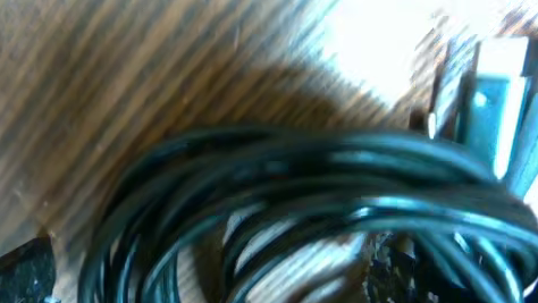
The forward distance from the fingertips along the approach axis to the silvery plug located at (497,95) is 0.010 m.
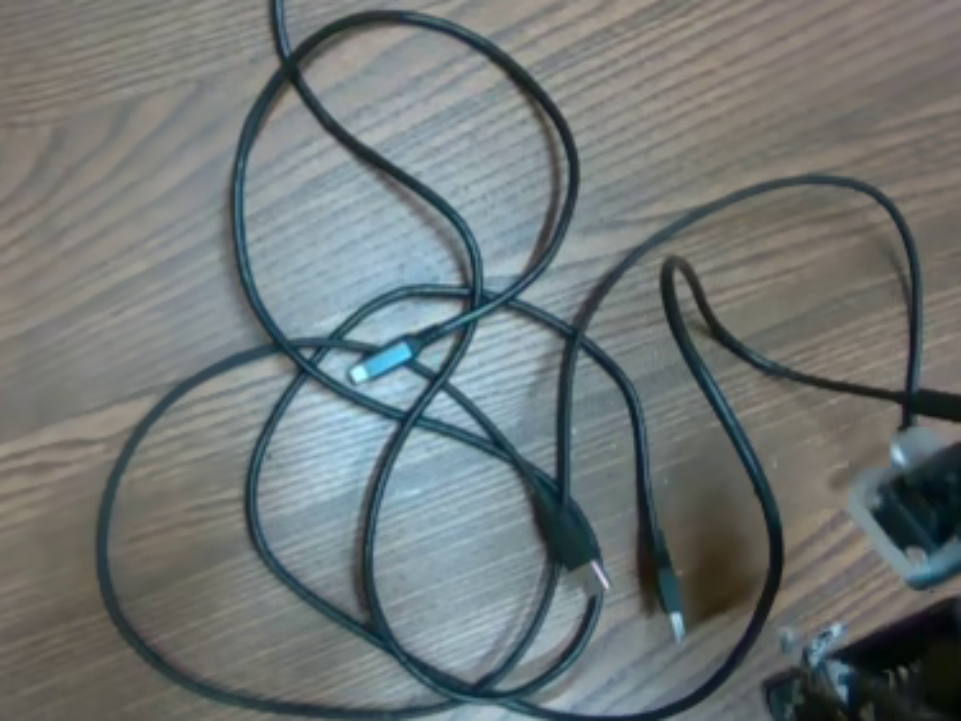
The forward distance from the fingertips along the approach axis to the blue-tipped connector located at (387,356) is 0.255 m.
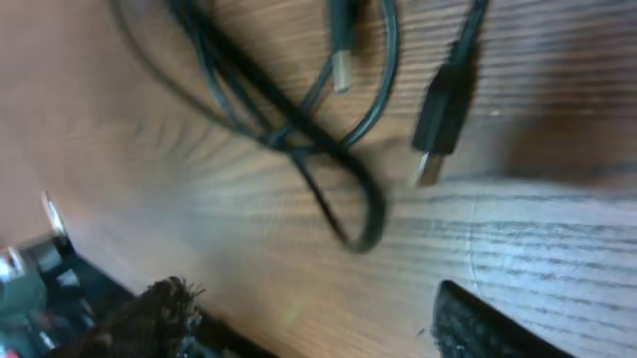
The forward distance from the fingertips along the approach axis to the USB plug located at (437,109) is 0.030 m.
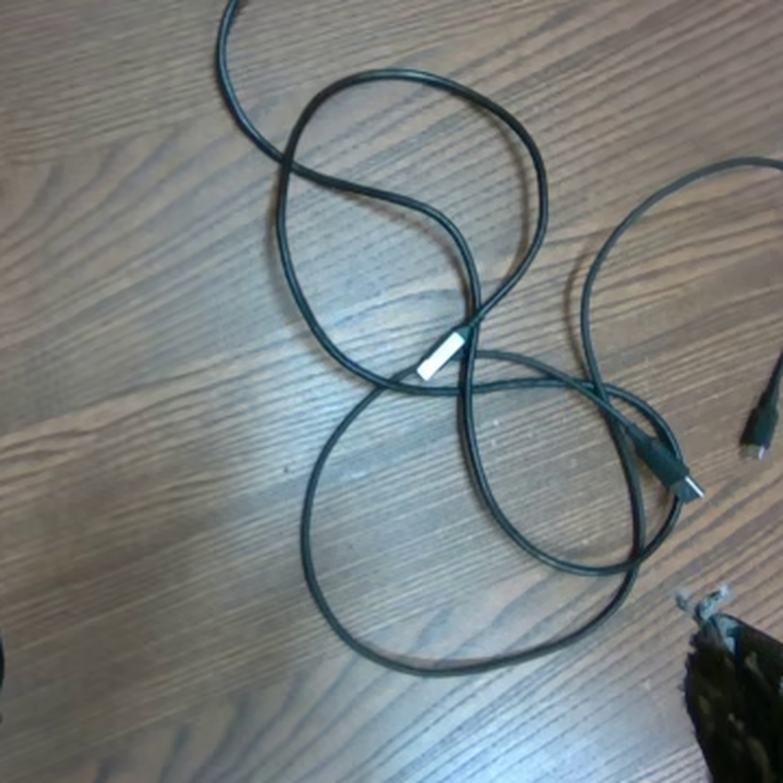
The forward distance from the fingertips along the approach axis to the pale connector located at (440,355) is 0.264 m.
